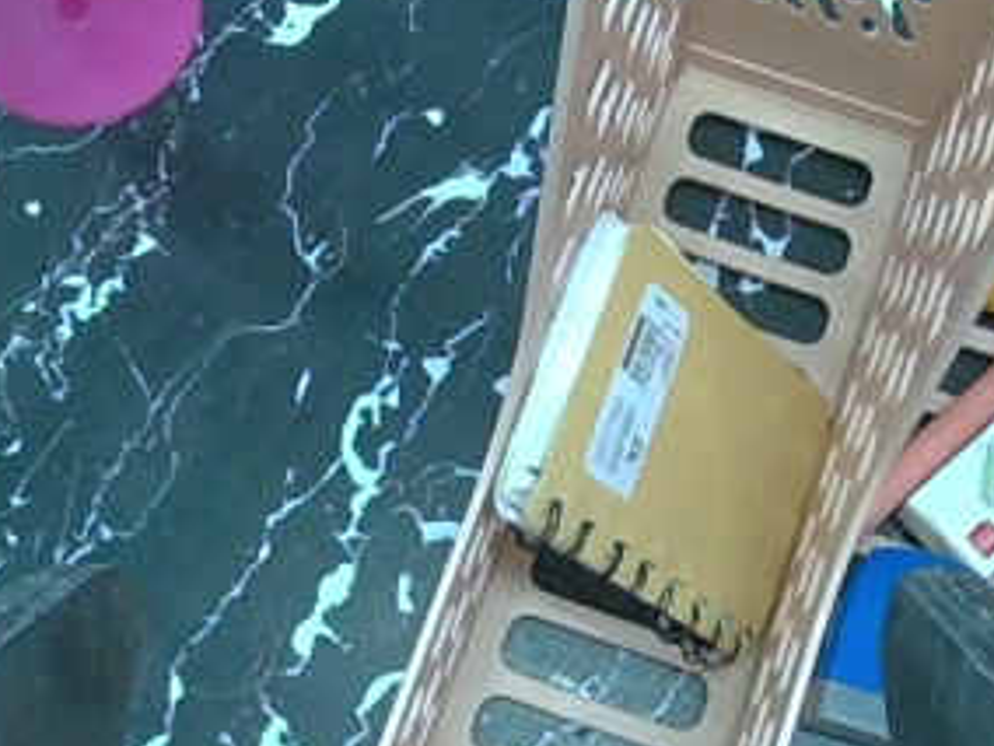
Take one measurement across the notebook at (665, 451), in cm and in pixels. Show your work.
Physical size ≈ 7.9 cm
Endpoints: (616, 591), (719, 300)
Apparent size = √((719 − 616)² + (591 − 300)²) = 309 px
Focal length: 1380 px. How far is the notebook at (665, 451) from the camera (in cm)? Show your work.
Depth = focal length × physical size / apparent size = 1380 × 7.9 / 309 = 35.3 cm
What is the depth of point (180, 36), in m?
0.434
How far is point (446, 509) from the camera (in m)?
0.398
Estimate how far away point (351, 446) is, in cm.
40.2
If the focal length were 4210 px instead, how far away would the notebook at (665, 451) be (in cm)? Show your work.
Depth = focal length × physical size / apparent size = 4210 × 7.9 / 309 = 107.6 cm
